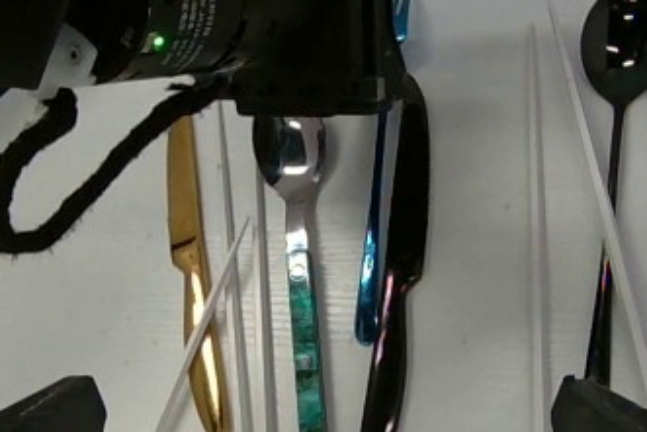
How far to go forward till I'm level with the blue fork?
Close to 17.0 cm.

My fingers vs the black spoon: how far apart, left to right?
13.8 cm right, approximately.

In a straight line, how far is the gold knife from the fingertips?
Something like 28.7 cm.

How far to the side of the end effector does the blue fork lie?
From here, 2.2 cm right.

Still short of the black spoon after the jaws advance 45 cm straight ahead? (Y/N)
N

